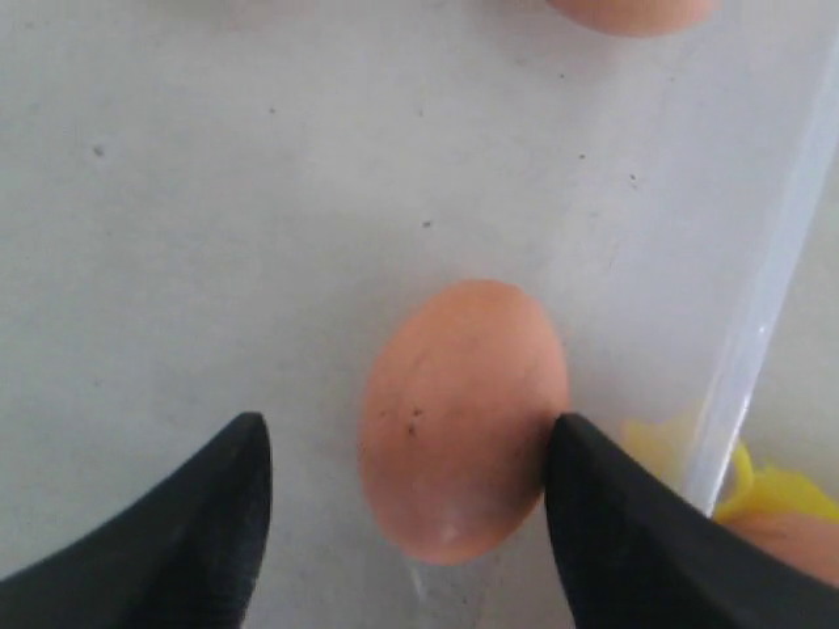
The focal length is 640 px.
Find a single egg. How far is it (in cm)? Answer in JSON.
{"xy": [460, 419], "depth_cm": 11.7}
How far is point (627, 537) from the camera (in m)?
0.084
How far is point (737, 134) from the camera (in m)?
0.164
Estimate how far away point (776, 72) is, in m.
0.164
